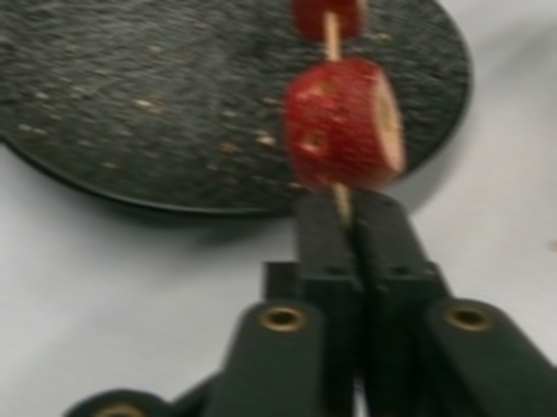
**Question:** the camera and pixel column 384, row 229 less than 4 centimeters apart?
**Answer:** No.

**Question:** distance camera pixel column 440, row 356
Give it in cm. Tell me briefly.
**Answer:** 6.5 centimeters from the camera.

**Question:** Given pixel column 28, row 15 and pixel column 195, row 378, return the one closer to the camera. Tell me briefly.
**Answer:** Pixel column 195, row 378 is the nearer one.

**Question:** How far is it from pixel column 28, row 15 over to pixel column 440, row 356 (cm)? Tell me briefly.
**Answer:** Best guess: 23.3 centimeters.

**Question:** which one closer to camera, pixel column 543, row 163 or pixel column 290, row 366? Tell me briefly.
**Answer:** Pixel column 290, row 366, I think.

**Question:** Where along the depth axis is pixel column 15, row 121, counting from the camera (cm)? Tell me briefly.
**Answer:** That's 18.7 centimeters.

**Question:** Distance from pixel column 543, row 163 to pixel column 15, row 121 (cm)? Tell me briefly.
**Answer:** approx 20.9 centimeters

